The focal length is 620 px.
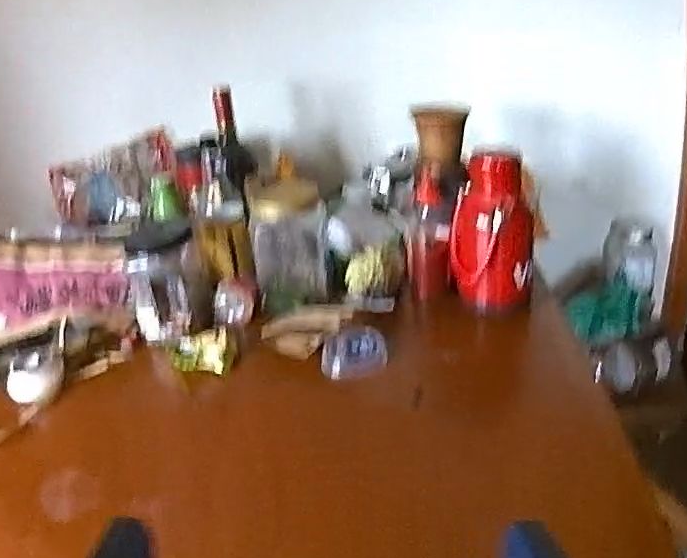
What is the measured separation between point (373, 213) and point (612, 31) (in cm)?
52.0

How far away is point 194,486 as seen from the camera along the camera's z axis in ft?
1.769

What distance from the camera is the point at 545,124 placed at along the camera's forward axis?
99.4cm

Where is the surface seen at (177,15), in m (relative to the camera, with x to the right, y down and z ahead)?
(-0.265, -0.443, 0.926)

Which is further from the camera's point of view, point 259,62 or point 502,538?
point 259,62

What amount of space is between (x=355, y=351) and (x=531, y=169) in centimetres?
54.2

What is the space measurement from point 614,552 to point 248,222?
62.8cm

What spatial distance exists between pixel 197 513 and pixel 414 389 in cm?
26.0

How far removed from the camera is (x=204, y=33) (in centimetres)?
94.0

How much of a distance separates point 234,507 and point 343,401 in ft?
0.569

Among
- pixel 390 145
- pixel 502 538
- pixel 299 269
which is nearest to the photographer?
pixel 502 538

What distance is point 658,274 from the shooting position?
43.58 inches

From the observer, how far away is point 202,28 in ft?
3.072

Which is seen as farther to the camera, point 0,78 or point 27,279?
point 0,78

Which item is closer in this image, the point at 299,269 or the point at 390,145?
the point at 299,269

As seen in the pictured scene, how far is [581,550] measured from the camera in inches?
16.67

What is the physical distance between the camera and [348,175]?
1052 mm

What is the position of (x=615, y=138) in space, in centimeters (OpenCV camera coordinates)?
(47.5, -26.1, 99.4)

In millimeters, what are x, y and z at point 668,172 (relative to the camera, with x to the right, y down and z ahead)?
(593, -215, 1012)

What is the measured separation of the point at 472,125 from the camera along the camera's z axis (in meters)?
1.005

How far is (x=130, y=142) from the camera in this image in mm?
1018

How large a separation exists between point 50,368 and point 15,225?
0.516 m

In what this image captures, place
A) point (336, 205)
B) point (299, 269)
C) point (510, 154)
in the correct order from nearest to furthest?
point (510, 154)
point (299, 269)
point (336, 205)
